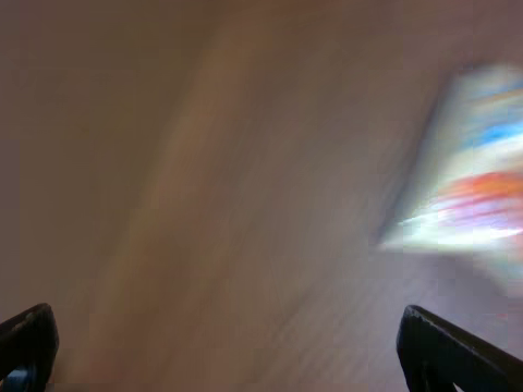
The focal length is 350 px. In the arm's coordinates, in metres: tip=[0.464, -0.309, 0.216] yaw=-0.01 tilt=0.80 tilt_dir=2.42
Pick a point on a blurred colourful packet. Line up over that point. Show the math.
Blurred colourful packet: pixel (501, 175)
Going straight down, the gripper lands at: (404, 254)
Gap right in the image ≈ 0.061 m
Gap up in the image ≈ 0.056 m
Image right, in the arm's axes = (cos(yaw), sin(yaw)) = (cos(-0.01), sin(-0.01)) = (1.000, -0.010)
Image up, in the arm's axes = (-sin(yaw), cos(yaw)) = (0.010, 1.000)
Move = gap right * image right + gap up * image up = 0.061 * (1.000, -0.010) + 0.056 * (0.010, 1.000) = (0.062, 0.055) m
New position = tip + move = (0.464, -0.309) + (0.062, 0.055) = (0.526, -0.254) m
Distance to move = sqrt(0.062^2 + 0.055^2) = 0.083 m
Lined up before moving (within 0.02 m)? 0.083 >= 0.02, so no
